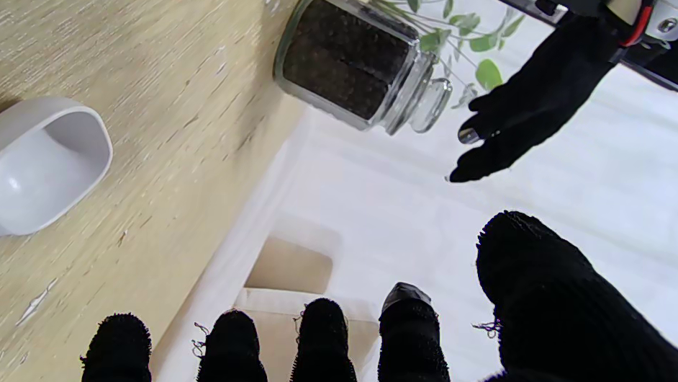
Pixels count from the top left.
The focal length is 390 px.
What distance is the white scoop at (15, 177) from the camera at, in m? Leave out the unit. 0.118
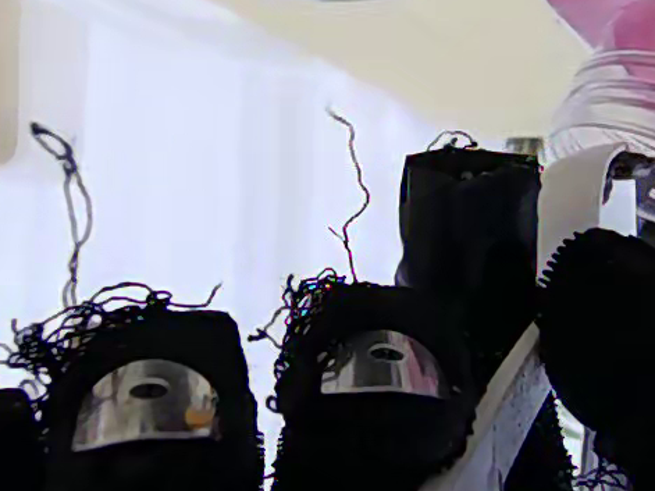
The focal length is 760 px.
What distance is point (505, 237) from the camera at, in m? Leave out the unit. 0.107
